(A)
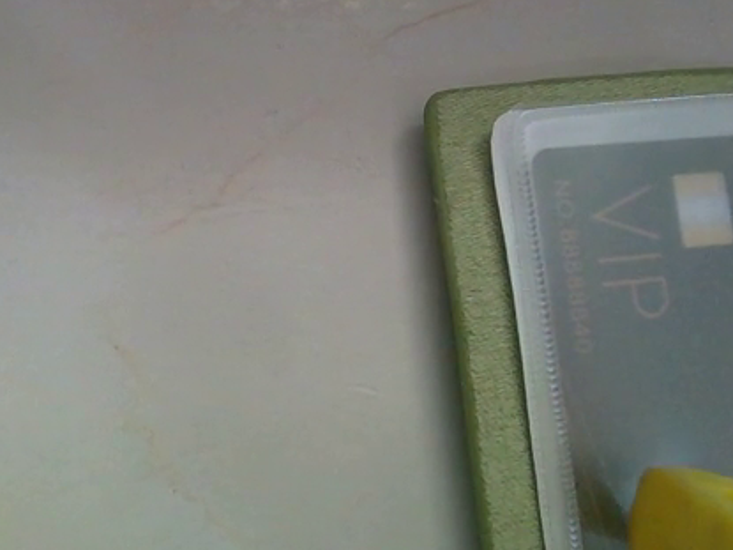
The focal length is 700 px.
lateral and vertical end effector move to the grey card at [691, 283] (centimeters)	6.1 right, then 2.3 up
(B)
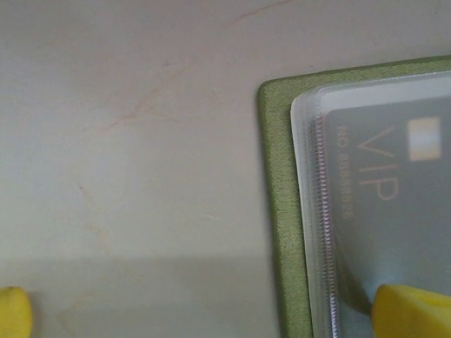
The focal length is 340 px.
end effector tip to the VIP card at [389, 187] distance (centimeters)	6.2
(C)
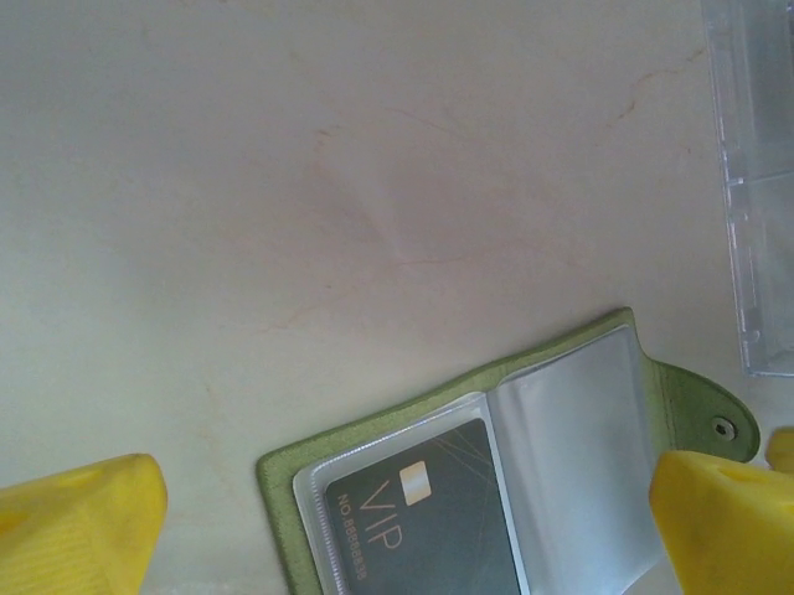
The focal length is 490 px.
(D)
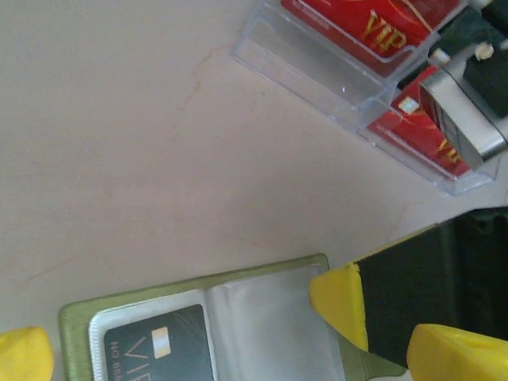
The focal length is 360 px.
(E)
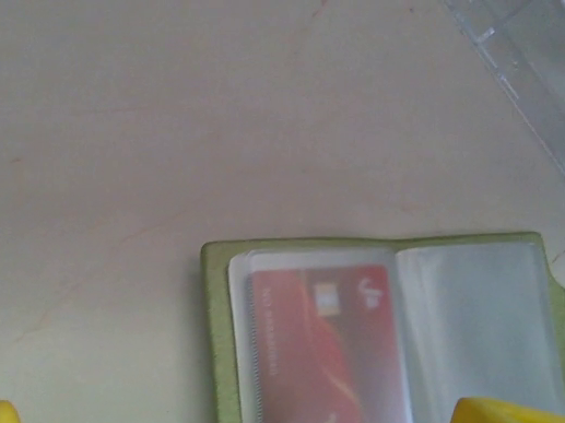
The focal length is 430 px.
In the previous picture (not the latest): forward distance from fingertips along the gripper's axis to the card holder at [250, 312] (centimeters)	8.1
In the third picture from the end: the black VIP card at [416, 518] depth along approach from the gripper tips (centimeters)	3.6
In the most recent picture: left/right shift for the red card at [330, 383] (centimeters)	3.3 right
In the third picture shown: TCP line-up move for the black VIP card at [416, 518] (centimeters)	0.4 right, then 5.5 down
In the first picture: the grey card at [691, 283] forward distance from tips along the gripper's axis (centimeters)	2.2
